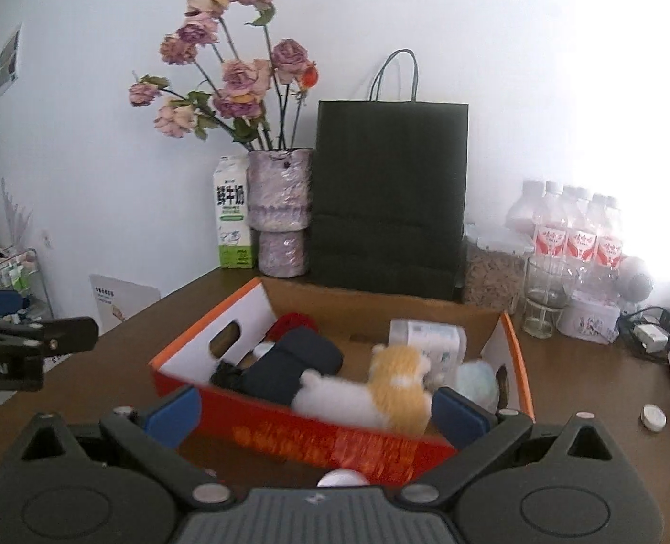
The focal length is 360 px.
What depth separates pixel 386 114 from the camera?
20.45 inches

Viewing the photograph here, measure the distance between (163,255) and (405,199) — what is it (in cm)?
71.8

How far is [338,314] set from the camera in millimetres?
460

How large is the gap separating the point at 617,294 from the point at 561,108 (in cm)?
34.0

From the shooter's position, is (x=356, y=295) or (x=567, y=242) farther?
(x=567, y=242)

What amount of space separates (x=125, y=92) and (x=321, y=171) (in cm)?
72.2

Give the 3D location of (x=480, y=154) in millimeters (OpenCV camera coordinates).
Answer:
(258, -212, 572)

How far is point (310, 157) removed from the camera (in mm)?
611

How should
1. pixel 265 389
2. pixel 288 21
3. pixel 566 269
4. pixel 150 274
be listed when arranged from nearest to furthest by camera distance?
pixel 265 389 < pixel 566 269 < pixel 288 21 < pixel 150 274

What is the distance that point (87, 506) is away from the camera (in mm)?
39

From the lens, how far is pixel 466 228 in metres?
0.56

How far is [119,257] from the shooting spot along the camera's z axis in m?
1.02

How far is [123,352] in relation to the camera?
0.42m

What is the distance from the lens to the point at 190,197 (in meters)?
0.83

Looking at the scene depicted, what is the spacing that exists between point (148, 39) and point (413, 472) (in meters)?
1.10

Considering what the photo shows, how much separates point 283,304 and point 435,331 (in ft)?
0.70

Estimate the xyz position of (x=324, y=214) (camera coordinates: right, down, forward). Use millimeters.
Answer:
(-17, -98, 600)

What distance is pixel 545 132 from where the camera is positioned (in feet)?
1.67

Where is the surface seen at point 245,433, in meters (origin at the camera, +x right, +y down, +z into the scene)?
(-0.074, 0.133, 0.267)

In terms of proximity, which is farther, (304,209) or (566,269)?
(304,209)

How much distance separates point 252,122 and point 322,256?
0.27m

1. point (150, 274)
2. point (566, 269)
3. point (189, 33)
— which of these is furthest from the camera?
point (150, 274)

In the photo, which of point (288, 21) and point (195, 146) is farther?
point (195, 146)
